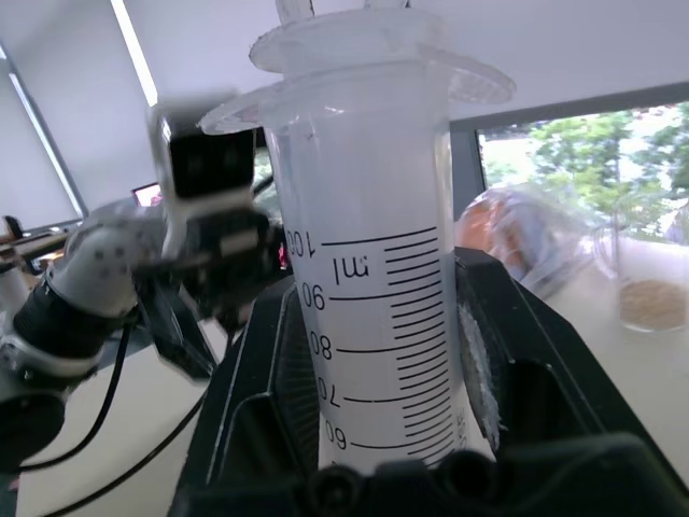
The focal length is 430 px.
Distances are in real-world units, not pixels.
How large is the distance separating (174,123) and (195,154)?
0.61 inches

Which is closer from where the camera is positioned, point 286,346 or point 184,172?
point 286,346

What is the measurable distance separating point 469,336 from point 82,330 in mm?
284

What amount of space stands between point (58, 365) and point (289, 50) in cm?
29.7

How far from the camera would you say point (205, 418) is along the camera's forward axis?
0.060 metres

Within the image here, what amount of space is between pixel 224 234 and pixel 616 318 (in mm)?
435

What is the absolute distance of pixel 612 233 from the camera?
42.1 cm

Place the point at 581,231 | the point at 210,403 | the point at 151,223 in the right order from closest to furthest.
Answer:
the point at 210,403, the point at 151,223, the point at 581,231

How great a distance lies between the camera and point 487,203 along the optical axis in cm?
58.9

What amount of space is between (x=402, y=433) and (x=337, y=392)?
1.6 centimetres

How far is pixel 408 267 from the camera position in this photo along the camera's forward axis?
77 mm

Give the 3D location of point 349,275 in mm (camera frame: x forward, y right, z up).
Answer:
(77, 2, -3)

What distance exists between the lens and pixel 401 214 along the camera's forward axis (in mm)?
75

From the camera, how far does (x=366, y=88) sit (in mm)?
72

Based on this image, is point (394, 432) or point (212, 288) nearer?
point (394, 432)

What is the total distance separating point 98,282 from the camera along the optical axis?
0.270 meters

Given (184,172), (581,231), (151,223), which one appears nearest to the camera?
(184,172)

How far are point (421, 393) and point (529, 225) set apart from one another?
503 mm

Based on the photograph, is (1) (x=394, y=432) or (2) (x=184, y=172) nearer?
(1) (x=394, y=432)

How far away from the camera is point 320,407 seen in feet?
0.280

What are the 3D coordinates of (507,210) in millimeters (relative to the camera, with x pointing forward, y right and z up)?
(551, 220, 62)

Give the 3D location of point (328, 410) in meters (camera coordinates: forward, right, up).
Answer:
(0.085, -0.002, -0.030)

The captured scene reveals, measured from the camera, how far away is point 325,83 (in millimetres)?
71
